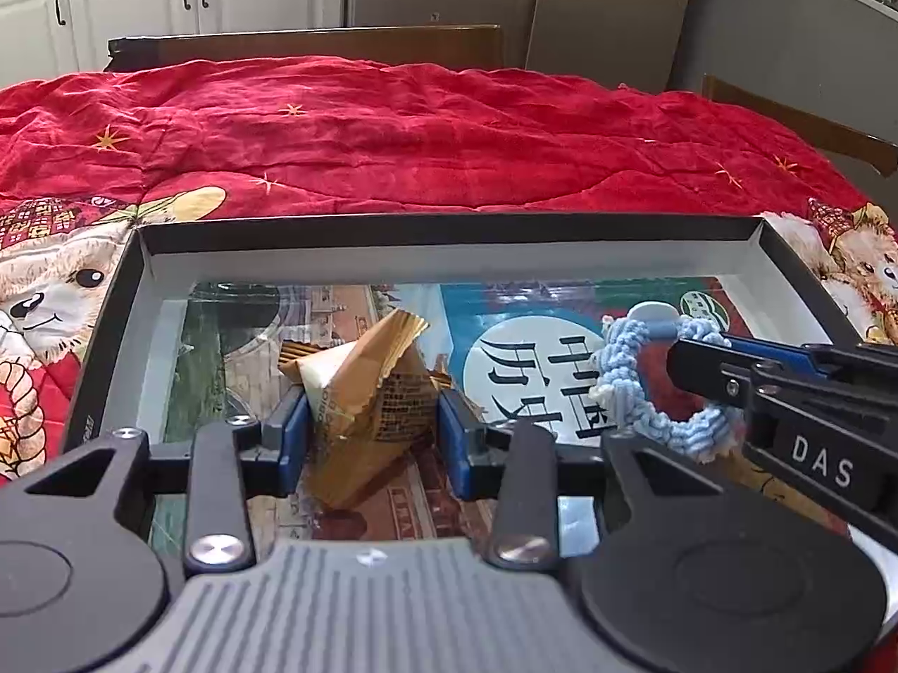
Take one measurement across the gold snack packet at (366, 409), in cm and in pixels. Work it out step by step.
Physical size ≈ 3.4 cm
Endpoints: (315, 422), (436, 393)
Size in pixels = √((436 - 315)² + (422 - 393)²) = 124 px
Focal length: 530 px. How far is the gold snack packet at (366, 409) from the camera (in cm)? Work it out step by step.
Depth = focal length · physical size / size in pixels = 530 · 3.4 / 124 = 14.5 cm
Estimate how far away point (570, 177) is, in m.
0.32
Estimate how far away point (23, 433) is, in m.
0.16
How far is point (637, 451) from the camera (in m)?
0.09
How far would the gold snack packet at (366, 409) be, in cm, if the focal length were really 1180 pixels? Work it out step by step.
Depth = focal length · physical size / size in pixels = 1180 · 3.4 / 124 = 32.4 cm
